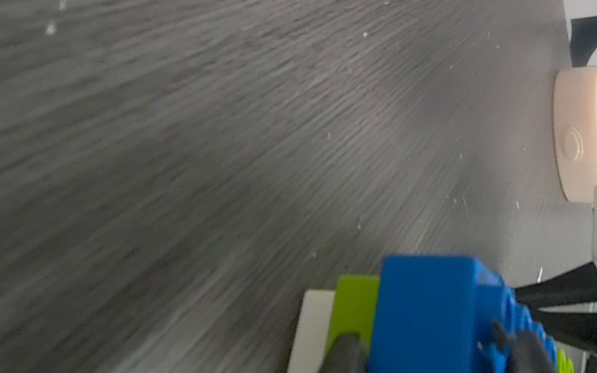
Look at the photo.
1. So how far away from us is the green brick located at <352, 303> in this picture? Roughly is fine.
0.10 meters
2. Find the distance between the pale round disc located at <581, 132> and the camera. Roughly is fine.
0.41 meters
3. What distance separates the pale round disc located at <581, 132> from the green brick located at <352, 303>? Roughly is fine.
0.39 meters
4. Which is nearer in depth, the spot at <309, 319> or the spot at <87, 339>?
the spot at <87, 339>
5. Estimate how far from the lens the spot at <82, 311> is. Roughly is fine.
0.10 meters
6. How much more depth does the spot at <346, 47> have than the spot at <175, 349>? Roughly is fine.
0.04 meters
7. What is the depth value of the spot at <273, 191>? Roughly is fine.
0.14 meters
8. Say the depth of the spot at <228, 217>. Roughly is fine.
0.13 meters
